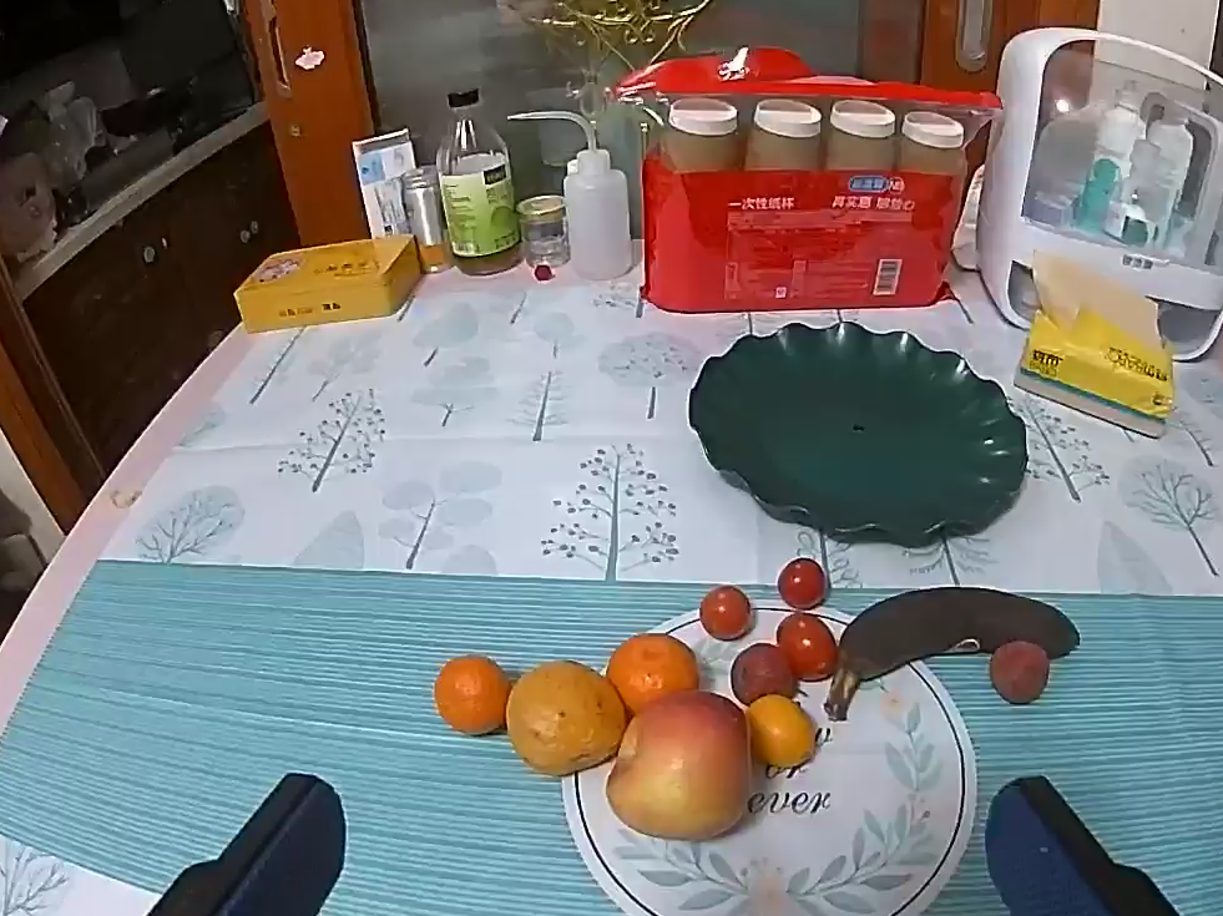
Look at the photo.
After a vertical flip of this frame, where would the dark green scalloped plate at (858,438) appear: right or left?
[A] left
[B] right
B
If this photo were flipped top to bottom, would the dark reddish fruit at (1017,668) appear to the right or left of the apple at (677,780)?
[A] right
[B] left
A
